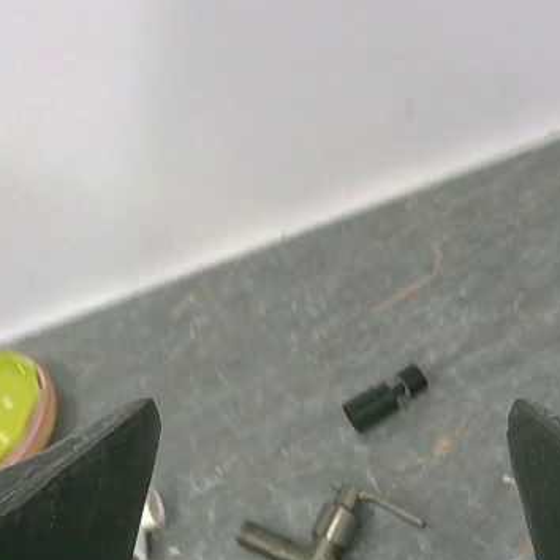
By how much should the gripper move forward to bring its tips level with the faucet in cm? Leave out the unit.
9.3

